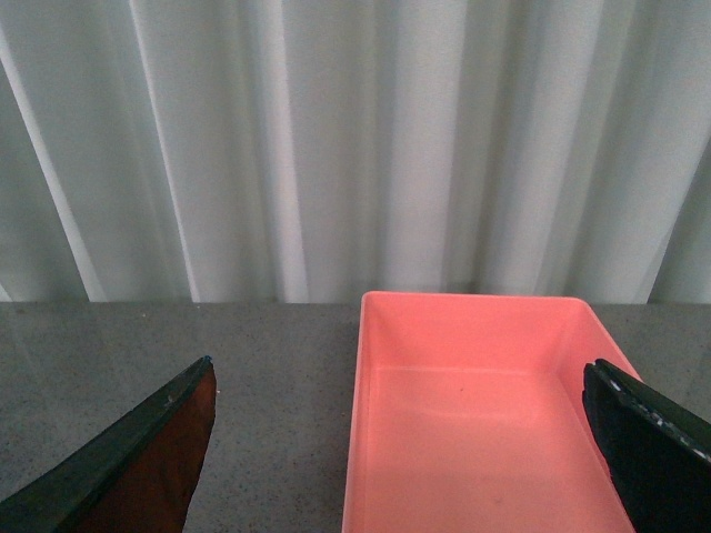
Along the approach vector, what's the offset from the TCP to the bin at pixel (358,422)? 172 mm
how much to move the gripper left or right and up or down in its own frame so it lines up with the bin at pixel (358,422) 7 mm to the left, then 214 mm down
